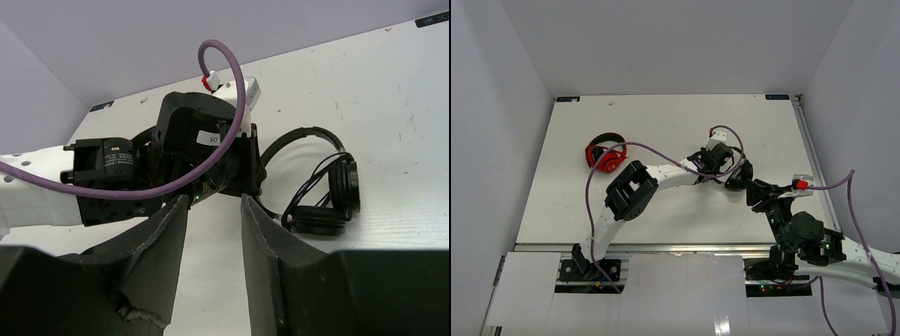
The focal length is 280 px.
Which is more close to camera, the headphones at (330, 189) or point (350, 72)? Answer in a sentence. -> The closer one is the headphones at (330, 189).
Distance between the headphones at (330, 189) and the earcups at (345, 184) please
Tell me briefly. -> 2.2 centimeters
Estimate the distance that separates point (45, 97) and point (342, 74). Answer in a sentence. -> The distance is about 87.3 centimeters.
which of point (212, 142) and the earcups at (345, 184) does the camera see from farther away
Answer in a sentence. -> The earcups at (345, 184) lie farther out.
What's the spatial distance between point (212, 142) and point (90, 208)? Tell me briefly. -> About 12.4 centimeters, straight-line.
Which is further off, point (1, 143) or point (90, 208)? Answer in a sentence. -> Point (1, 143) is more distant.
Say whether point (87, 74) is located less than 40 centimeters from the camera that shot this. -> Nope.
